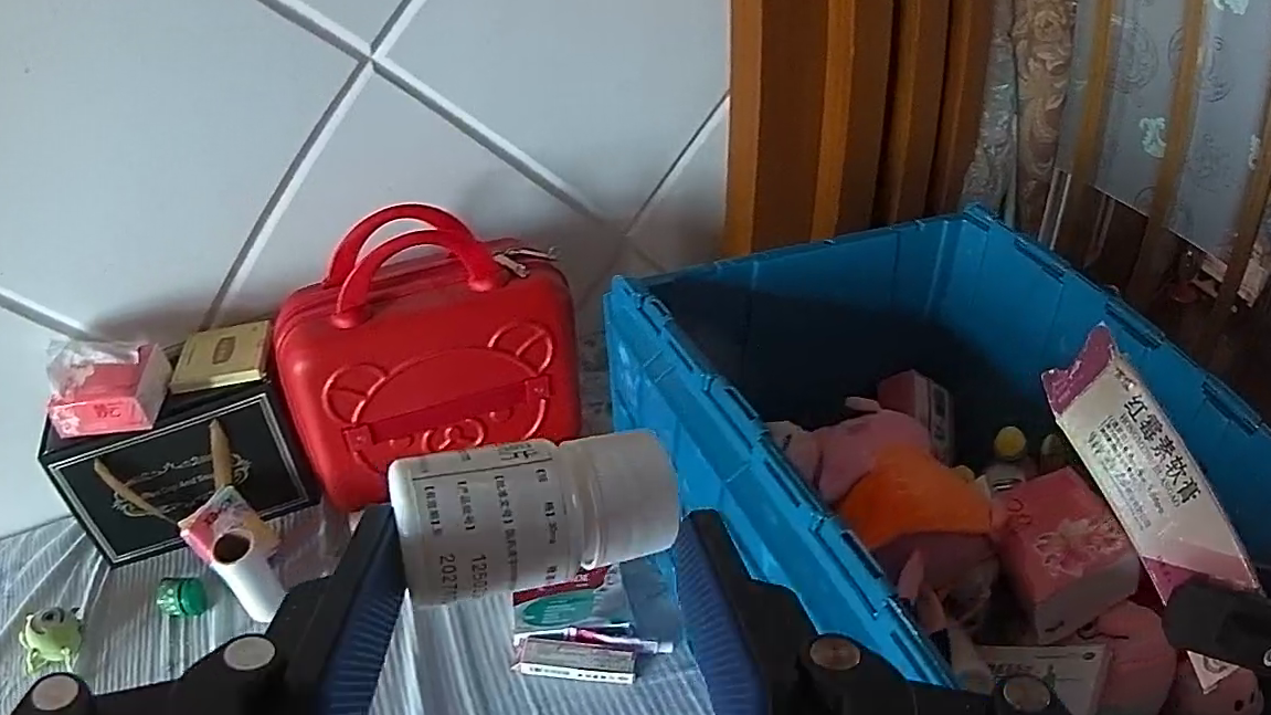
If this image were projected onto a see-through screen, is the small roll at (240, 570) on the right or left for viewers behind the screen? right
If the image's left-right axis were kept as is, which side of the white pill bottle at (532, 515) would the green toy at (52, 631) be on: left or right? left
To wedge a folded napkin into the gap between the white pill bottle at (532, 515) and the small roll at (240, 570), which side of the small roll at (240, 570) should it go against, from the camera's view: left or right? right
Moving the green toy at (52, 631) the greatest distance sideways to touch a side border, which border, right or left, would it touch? right
